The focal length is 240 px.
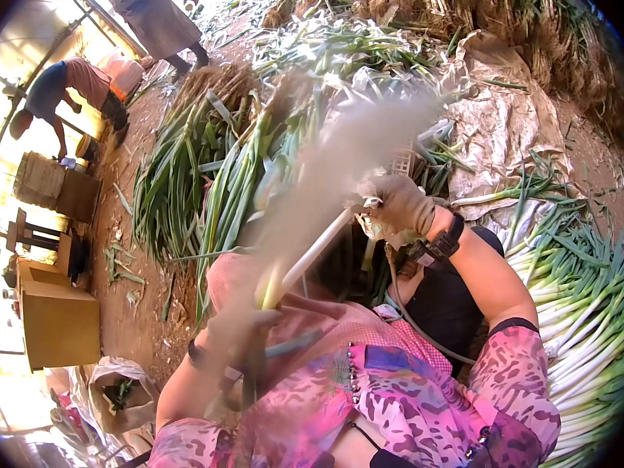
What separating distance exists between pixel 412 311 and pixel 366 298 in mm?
348

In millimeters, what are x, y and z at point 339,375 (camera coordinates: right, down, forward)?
(38, 189, 281)

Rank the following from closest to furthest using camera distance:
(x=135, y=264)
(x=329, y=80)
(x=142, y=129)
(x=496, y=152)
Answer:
(x=329, y=80) → (x=496, y=152) → (x=135, y=264) → (x=142, y=129)

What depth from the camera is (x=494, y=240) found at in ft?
1.35

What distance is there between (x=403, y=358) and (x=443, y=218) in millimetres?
239

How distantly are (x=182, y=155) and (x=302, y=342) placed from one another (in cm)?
73.0

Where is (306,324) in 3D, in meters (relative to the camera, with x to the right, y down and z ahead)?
(-0.011, 0.196, 0.497)

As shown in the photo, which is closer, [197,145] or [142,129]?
[197,145]

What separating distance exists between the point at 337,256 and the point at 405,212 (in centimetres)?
53.9

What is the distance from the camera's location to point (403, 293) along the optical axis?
64.5 cm

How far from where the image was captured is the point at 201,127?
2.602 feet

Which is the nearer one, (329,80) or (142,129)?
(329,80)

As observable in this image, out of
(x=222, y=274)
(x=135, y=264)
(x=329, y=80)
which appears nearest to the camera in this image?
(x=222, y=274)

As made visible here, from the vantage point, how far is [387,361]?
0.33 m

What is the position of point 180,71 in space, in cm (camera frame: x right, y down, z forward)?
(-126.5, -158.1, 167.0)

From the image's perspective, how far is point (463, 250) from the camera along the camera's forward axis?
0.29 metres

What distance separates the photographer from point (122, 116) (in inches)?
63.67

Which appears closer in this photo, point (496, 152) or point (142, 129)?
point (496, 152)

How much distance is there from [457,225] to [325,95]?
66.6cm

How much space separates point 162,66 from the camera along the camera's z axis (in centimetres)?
212.2

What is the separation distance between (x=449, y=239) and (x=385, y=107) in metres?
0.84

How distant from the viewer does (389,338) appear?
424 millimetres

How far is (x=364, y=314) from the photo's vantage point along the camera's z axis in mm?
537
